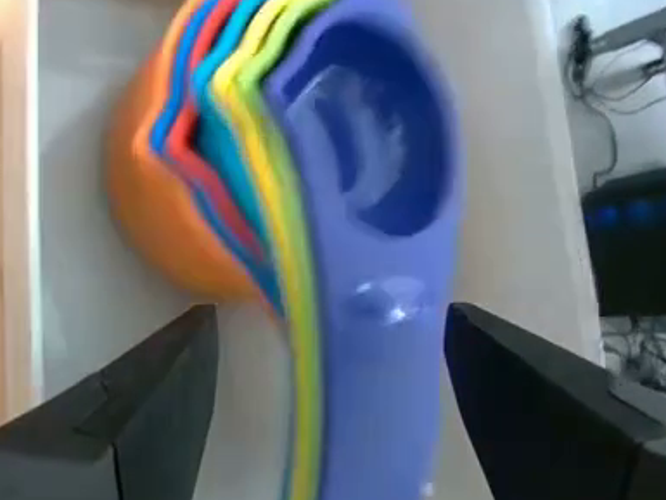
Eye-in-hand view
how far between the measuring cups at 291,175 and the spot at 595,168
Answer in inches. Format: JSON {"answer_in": 90.5}
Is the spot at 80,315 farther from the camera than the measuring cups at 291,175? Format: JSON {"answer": true}
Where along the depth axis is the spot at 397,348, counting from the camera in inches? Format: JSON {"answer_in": 4.3}
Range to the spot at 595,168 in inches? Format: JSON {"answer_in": 85.0}
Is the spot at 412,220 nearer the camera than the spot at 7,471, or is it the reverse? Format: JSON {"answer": "spot at 7,471"}
